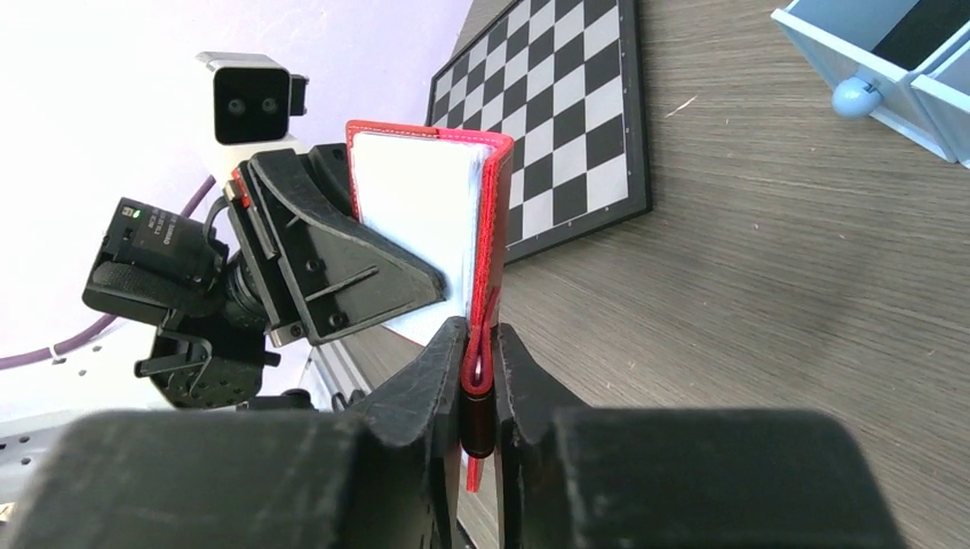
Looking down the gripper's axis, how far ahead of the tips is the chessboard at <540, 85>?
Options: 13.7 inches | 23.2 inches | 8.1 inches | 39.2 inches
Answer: 13.7 inches
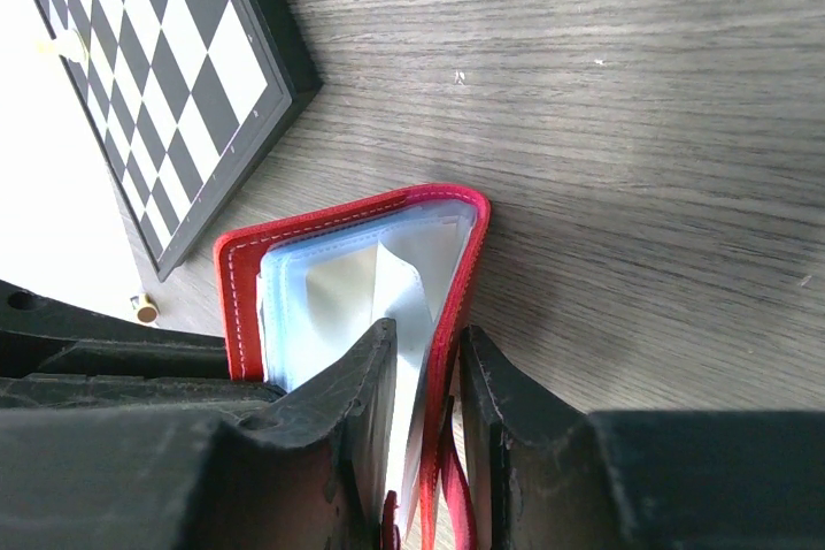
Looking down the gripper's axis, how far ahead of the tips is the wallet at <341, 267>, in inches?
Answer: 0.3 inches
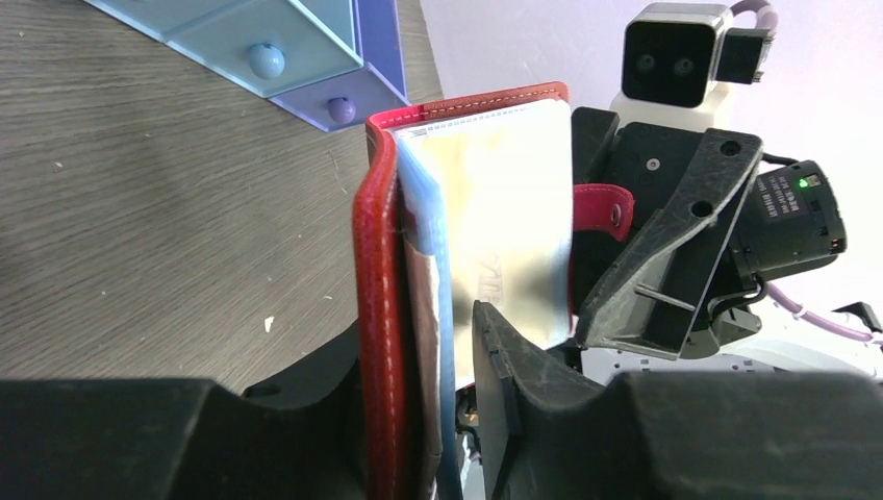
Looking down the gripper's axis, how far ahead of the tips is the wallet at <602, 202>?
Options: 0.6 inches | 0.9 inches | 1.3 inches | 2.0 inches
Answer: 2.0 inches
